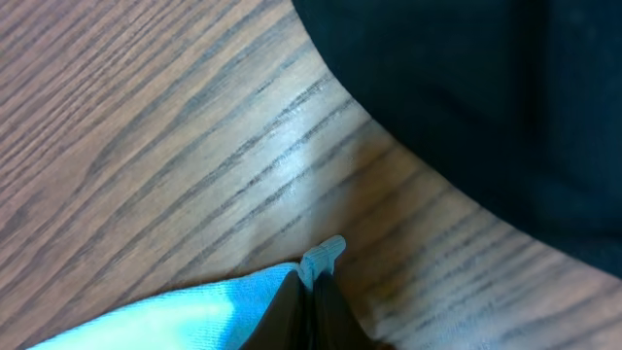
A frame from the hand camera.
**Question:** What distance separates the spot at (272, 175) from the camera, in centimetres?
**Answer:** ~10.3 cm.

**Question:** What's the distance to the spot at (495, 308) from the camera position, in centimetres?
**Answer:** ~9.5 cm.

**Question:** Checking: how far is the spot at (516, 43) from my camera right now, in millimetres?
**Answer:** ~79 mm.

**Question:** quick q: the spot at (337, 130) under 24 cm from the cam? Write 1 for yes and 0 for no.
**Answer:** 1

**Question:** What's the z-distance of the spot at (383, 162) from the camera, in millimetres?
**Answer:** ~97 mm.

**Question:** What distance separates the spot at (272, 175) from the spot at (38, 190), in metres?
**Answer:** ~0.090 m.

